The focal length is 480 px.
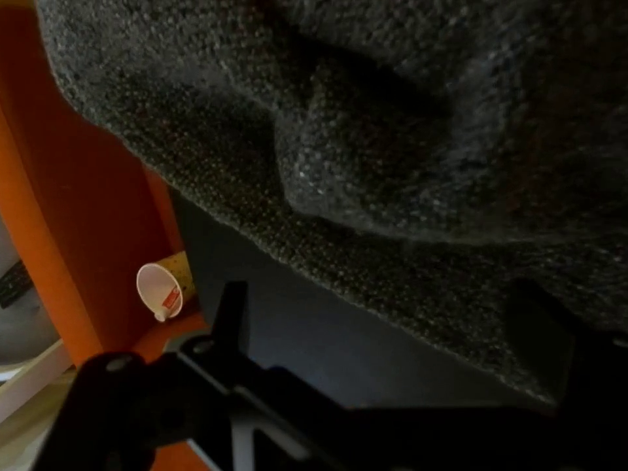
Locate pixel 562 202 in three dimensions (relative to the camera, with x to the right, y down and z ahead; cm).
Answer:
(6.8, -0.9, 13.6)

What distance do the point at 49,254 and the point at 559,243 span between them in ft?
2.244

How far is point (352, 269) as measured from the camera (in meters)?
0.185

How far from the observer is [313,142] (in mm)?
145

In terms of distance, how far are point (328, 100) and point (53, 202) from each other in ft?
2.100

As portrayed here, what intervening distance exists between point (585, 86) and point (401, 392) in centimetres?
14.8

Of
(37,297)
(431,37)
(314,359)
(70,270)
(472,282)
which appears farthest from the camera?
(37,297)

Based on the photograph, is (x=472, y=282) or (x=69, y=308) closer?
(x=472, y=282)

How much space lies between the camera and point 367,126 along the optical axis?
141 mm

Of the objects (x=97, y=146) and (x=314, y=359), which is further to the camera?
(x=97, y=146)

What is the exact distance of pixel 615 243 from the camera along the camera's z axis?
15.0cm

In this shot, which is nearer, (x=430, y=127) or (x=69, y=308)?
(x=430, y=127)

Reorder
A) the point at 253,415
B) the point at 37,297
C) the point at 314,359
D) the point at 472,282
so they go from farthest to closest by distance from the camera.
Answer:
the point at 37,297, the point at 314,359, the point at 472,282, the point at 253,415

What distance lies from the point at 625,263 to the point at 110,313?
706 mm

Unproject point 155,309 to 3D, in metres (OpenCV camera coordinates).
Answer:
(-0.244, 0.113, 0.724)

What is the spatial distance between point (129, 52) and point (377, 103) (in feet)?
0.313

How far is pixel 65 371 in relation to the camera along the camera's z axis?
0.897 meters

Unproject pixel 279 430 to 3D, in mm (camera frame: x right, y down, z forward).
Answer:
(-6, 34, 84)

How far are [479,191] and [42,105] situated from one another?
711mm

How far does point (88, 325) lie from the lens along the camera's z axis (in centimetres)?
69.2

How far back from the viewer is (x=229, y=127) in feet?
0.633

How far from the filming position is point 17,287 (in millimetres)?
968

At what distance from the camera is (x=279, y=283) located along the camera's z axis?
0.223 metres
